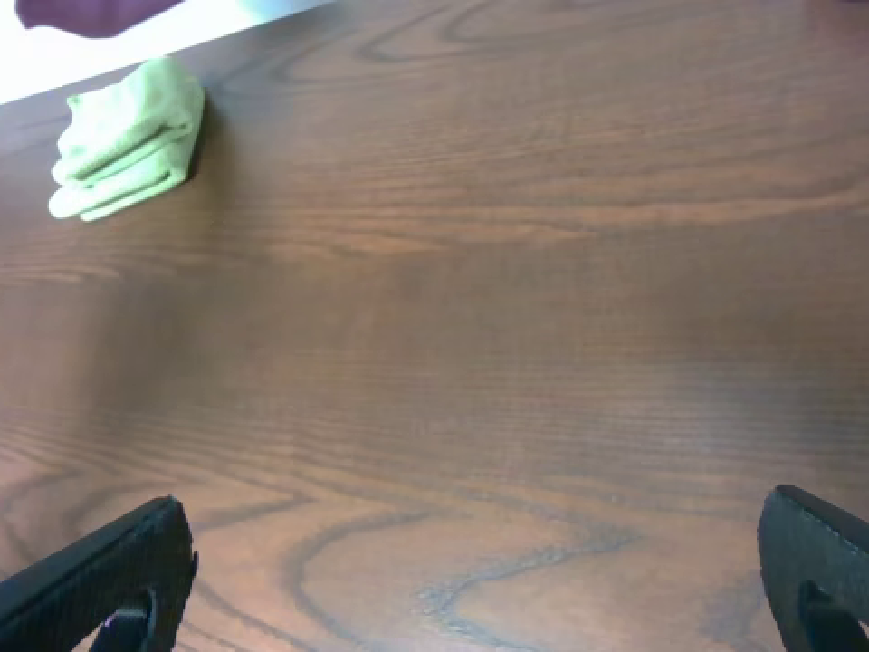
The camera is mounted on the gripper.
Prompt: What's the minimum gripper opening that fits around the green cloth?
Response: 16.5 centimetres

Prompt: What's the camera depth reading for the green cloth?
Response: 57.5 centimetres

